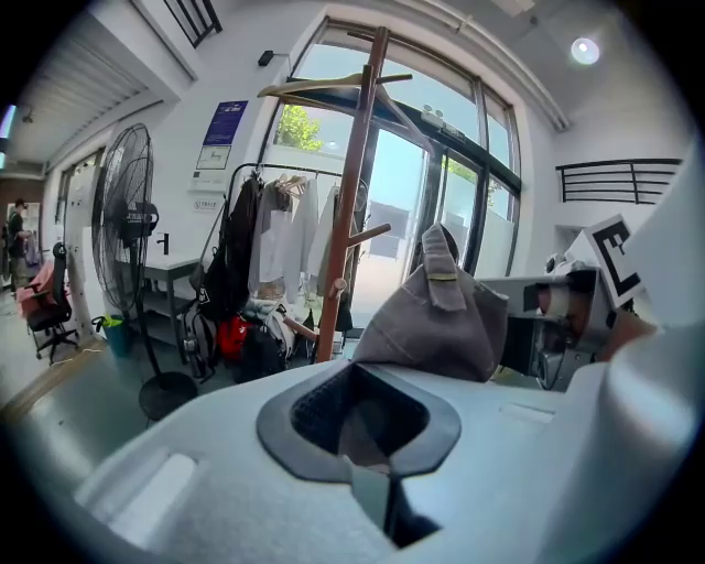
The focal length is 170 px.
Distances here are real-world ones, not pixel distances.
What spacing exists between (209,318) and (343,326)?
0.984 meters

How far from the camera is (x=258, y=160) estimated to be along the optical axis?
3.841ft

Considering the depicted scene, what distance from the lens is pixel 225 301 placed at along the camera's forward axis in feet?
3.212

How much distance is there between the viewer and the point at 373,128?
4.388ft

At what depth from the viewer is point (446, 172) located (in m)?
1.558

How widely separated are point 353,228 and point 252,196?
65.7 centimetres

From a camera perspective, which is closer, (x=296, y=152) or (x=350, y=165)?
(x=350, y=165)

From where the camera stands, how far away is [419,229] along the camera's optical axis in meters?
1.627

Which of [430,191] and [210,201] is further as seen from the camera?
[430,191]

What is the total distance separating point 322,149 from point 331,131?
0.764ft

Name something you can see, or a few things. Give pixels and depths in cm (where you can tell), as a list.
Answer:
- rack [350,209]: 28.7 cm
- cap [435,318]

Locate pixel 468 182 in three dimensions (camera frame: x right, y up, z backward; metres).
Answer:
(1.461, 1.254, -1.666)

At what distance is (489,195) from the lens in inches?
70.49

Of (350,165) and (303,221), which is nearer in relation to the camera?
(350,165)

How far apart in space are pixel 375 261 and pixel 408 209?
649 millimetres

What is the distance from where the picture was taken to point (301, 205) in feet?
2.950

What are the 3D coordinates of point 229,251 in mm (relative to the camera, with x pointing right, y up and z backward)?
(-766, 185, -888)

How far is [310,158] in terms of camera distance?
4.413ft
